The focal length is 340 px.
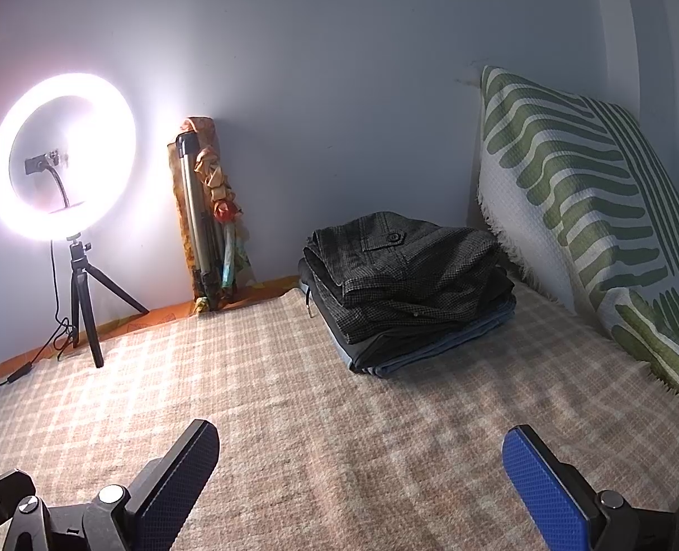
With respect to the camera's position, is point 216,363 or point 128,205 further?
point 128,205

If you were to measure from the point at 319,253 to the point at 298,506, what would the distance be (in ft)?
1.121

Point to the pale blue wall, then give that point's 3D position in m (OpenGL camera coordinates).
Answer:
(327,75), at (-0.024, 0.351, -0.529)

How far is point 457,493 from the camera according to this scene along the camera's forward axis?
223 mm

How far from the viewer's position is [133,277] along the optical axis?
0.555m

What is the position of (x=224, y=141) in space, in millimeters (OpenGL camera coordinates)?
(-192, 228, -525)

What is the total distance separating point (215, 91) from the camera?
485mm

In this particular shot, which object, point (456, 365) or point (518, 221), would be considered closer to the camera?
point (456, 365)

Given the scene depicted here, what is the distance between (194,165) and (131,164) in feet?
0.433

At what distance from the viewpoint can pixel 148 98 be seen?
45.0 cm

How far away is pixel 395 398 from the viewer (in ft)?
1.096

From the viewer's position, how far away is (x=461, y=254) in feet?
1.250

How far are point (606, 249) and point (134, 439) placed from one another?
683 millimetres

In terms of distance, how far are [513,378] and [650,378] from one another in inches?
8.15

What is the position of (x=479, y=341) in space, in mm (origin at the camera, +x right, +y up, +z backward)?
(177, -81, -407)

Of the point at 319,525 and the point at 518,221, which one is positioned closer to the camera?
the point at 319,525

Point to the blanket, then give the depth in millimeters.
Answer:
[355,466], 261 millimeters

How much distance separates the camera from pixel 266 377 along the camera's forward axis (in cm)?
38.3

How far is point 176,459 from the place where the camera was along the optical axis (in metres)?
0.077
